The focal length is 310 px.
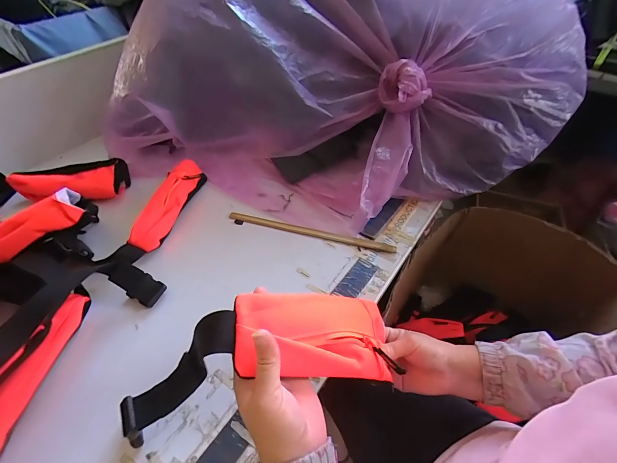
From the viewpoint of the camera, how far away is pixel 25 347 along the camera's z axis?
41.3cm

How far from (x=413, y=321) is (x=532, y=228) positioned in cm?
51.1

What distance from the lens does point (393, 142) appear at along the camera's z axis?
593 millimetres

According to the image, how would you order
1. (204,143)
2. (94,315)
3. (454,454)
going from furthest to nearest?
(204,143), (94,315), (454,454)

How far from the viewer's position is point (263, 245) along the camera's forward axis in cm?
59.5

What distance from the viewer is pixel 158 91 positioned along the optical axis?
649mm

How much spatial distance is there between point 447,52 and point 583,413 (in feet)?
2.011

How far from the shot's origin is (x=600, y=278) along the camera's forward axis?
109.7 cm

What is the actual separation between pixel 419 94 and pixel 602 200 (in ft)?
3.729

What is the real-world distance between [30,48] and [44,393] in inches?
71.18

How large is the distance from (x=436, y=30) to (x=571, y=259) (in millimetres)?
973

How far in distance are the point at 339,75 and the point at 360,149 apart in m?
0.184

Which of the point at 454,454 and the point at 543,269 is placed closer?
the point at 454,454

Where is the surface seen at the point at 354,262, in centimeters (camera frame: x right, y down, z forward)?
(8.4, 5.6, 56.4)

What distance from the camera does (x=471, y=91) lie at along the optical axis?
1.957ft

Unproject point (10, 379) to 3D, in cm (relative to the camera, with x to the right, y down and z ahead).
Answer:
(-40.2, 20.0, 41.4)

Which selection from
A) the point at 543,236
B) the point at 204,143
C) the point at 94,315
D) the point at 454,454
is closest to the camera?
the point at 454,454

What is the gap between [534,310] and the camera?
47.18 inches

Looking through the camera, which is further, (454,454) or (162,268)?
(162,268)

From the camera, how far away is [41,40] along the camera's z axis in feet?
4.840

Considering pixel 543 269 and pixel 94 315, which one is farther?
pixel 543 269

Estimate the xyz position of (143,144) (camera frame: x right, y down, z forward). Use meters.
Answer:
(-0.387, -0.203, 0.718)

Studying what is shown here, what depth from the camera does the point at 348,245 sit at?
58.8 centimetres
